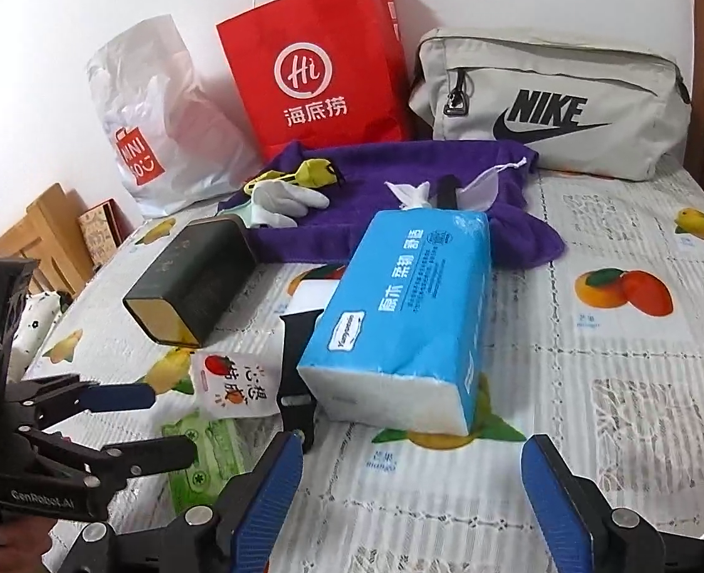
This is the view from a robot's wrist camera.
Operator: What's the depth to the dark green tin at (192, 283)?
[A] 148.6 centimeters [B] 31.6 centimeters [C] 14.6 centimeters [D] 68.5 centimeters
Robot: [B]
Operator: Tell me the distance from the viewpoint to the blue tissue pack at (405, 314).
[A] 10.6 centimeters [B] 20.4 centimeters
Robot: [B]
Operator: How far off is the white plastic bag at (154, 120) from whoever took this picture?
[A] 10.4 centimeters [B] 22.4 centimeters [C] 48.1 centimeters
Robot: [C]
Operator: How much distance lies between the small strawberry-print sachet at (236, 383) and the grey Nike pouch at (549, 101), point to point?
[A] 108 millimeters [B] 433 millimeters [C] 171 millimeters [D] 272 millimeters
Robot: [B]
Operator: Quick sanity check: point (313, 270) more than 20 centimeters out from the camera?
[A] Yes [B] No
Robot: [A]
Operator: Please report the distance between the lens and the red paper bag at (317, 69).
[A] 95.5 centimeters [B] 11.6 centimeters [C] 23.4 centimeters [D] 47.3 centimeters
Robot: [D]
